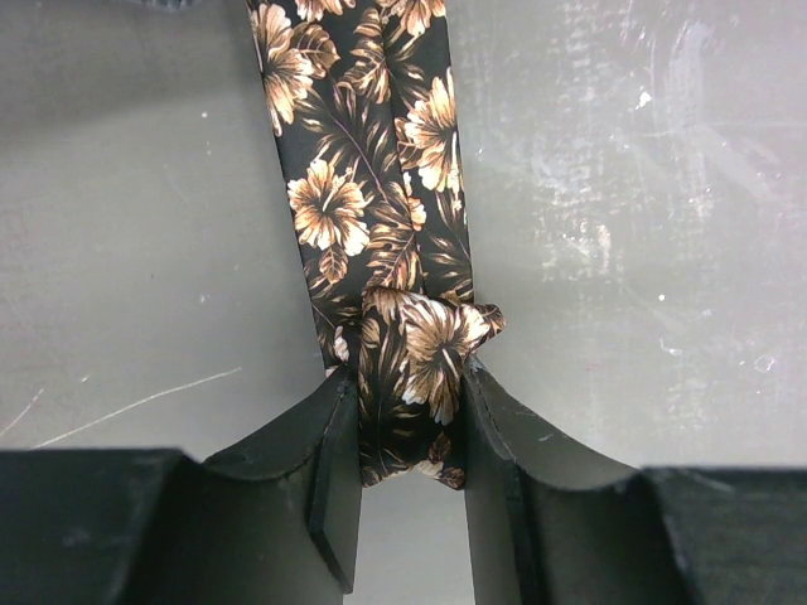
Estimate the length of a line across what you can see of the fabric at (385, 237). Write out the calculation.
Real size ≈ 4.7 cm
Endpoints: (300, 253), (465, 223)
Size in pixels = √((465 − 300)² + (253 − 223)²) = 168 px
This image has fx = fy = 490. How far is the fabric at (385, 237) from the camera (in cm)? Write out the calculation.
Distance = focal length × real size ÷ size in pixels = 490 × 4.7 ÷ 168 = 13.7 cm
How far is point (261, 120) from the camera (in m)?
0.139
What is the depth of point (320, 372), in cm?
15.7
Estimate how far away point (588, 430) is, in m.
0.154
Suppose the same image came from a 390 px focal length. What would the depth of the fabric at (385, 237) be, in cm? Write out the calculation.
Distance = focal length × real size ÷ size in pixels = 390 × 4.7 ÷ 168 = 10.9 cm
